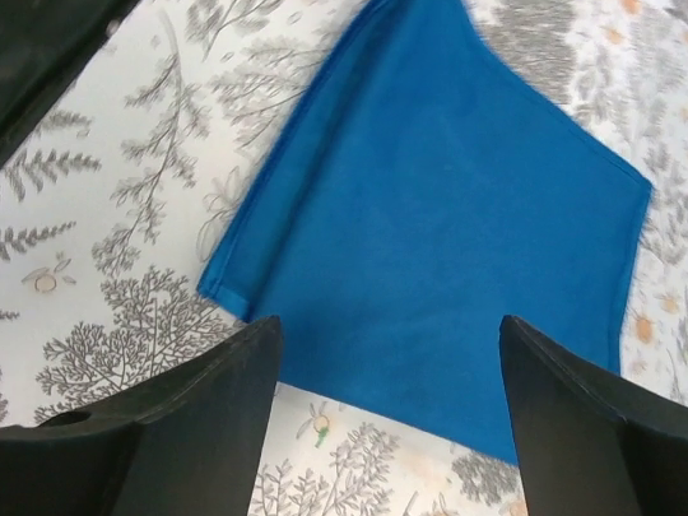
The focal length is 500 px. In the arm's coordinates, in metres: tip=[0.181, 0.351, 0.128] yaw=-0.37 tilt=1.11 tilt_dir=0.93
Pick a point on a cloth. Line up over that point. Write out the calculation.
Cloth: at (427, 201)
Where the gripper would land: (278, 337)
Error right in the image ≈ 0.085 m
Error up in the image ≈ 0.080 m
Image right, in the arm's axes = (cos(yaw), sin(yaw)) = (cos(-0.37), sin(-0.37)) = (0.932, -0.362)
Image up, in the arm's axes = (-sin(yaw), cos(yaw)) = (0.362, 0.932)
Move = error right × image right + error up × image up = 0.085 × (0.932, -0.362) + 0.080 × (0.362, 0.932) = (0.108, 0.044) m
Goal = tip + move = (0.181, 0.351) + (0.108, 0.044) = (0.289, 0.395) m
Distance to move = √(0.108² + 0.044²) = 0.117 m
Lined up already (within 0.02 m)? 0.117 ≥ 0.02, so no
